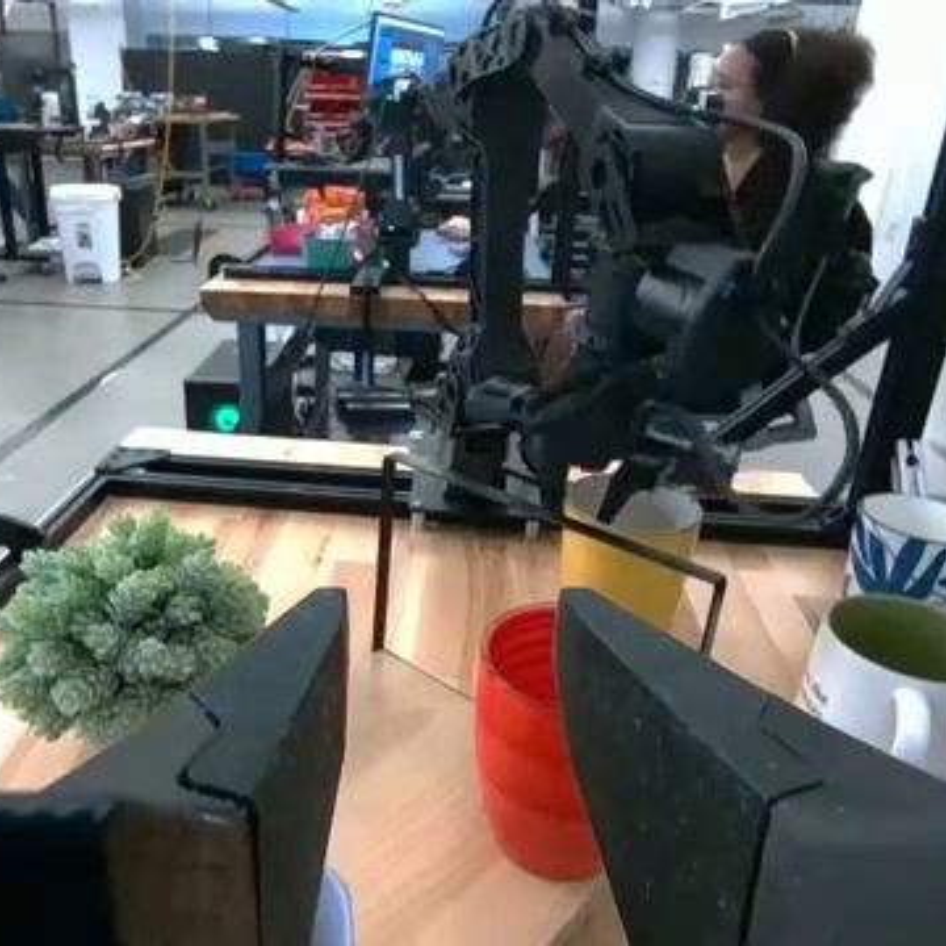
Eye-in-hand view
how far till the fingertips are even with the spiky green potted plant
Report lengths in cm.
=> approximately 29.5 centimeters
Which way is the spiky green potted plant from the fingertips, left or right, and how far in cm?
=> left by 14.3 centimeters
